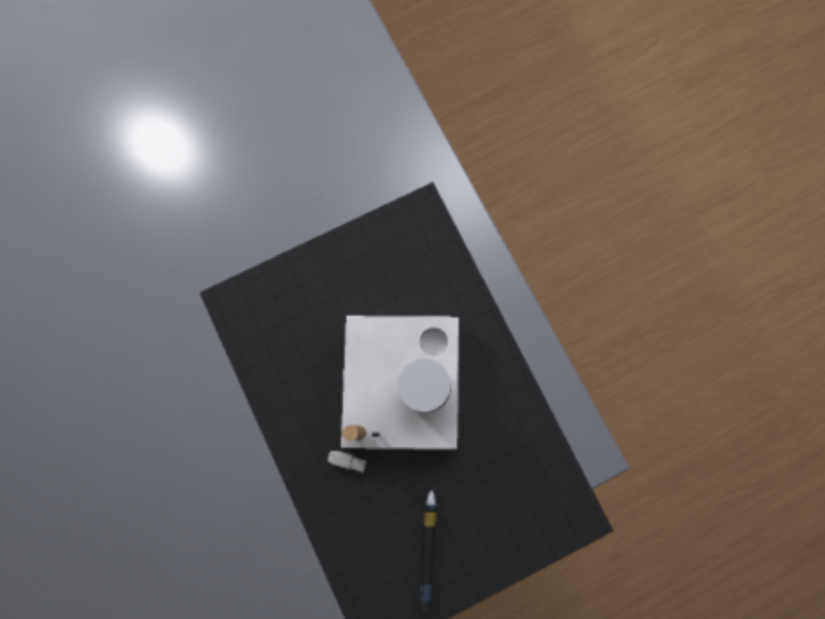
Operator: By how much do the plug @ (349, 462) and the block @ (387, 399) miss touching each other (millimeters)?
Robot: 7
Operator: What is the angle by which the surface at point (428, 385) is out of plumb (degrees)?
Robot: 90
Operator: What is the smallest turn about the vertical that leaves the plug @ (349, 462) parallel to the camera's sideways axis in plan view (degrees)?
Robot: 17
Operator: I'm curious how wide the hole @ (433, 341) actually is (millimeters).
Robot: 31
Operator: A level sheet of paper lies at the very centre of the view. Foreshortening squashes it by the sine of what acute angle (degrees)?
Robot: 79
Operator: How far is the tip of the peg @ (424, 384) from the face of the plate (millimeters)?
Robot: 48
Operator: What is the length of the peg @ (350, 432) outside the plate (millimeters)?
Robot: 54
